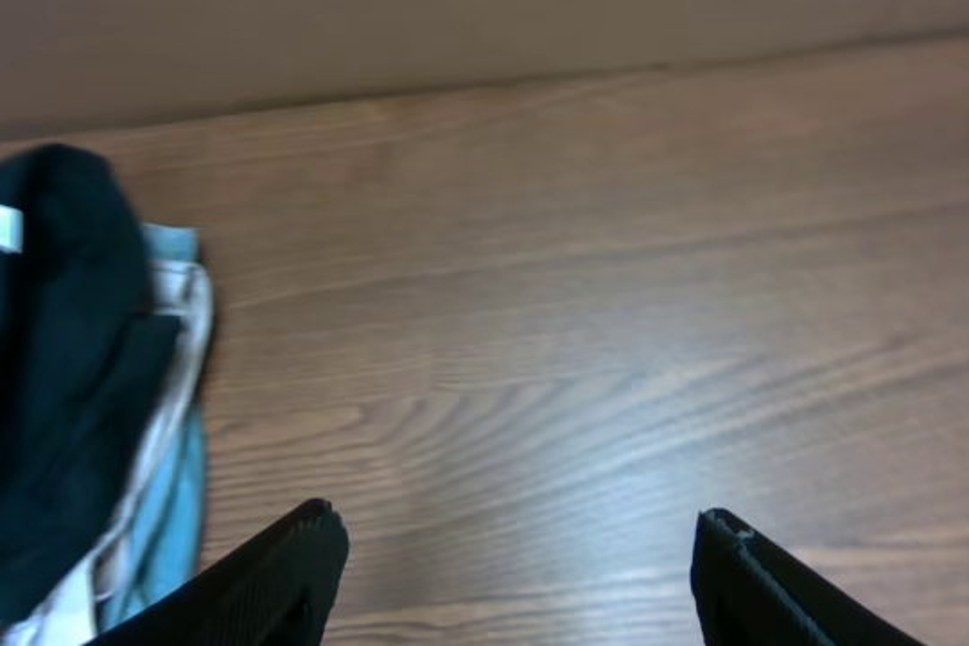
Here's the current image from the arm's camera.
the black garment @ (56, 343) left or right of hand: left
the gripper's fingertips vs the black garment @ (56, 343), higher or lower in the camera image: lower
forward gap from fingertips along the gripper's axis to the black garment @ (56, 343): 16.2 centimetres
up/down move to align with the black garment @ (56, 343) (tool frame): 5.2 centimetres down
